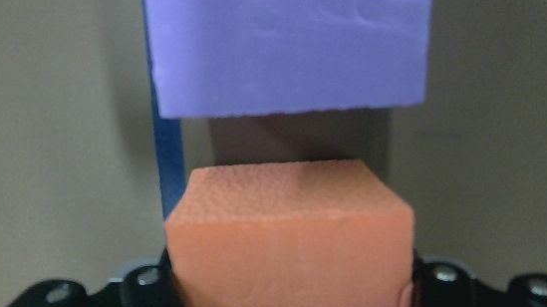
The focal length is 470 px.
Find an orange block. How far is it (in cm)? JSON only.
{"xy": [292, 253], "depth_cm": 11.3}
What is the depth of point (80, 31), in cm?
15.4
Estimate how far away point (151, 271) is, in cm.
11.2
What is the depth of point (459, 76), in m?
0.152
